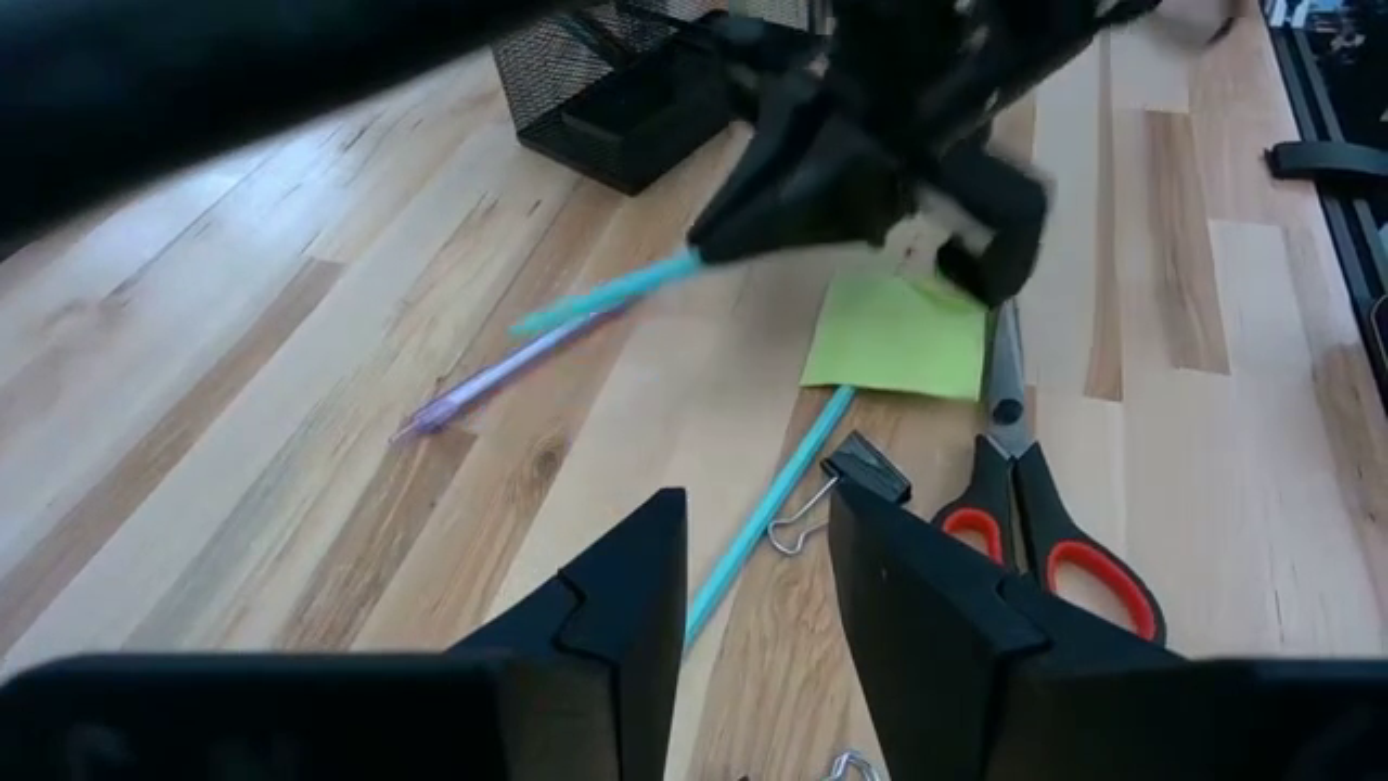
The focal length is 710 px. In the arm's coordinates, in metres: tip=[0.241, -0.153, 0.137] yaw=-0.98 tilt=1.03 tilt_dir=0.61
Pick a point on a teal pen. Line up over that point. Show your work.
Teal pen: at (716, 586)
Going straight down, the gripper lands at: (746, 748)
Offset right in the image ≈ -0.009 m
Offset up in the image ≈ 0.054 m
Image right, in the arm's axes = (cos(yaw), sin(yaw)) = (cos(-0.98), sin(-0.98)) = (0.557, -0.830)
Image up, in the arm's axes = (-sin(yaw), cos(yaw)) = (0.830, 0.557)
Move = offset right * image right + offset up * image up = -0.009 * (0.557, -0.830) + 0.054 * (0.830, 0.557) = (0.040, 0.038) m
New position = tip + move = (0.241, -0.153) + (0.040, 0.038) = (0.281, -0.115) m
Distance to move = sqrt(0.040^2 + 0.038^2) = 0.055 m
Lined up before moving (within 0.02 m)? 0.055 >= 0.02, so no
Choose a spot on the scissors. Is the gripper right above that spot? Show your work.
Scissors: at (1009, 476)
Going straight down, the gripper lands at: (746, 748)
Offset right in the image ≈ 0.106 m
Offset up in the image ≈ 0.096 m
Image right, in the arm's axes = (cos(yaw), sin(yaw)) = (cos(-0.98), sin(-0.98)) = (0.557, -0.830)
Image up, in the arm's axes = (-sin(yaw), cos(yaw)) = (0.830, 0.557)
Move = offset right * image right + offset up * image up = 0.106 * (0.557, -0.830) + 0.096 * (0.830, 0.557) = (0.139, -0.035) m
New position = tip + move = (0.241, -0.153) + (0.139, -0.035) = (0.380, -0.188) m
Distance to move = sqrt(0.139^2 + (-0.035)^2) = 0.143 m
Lined up (within 0.02 m)? 0.143 >= 0.02, so no
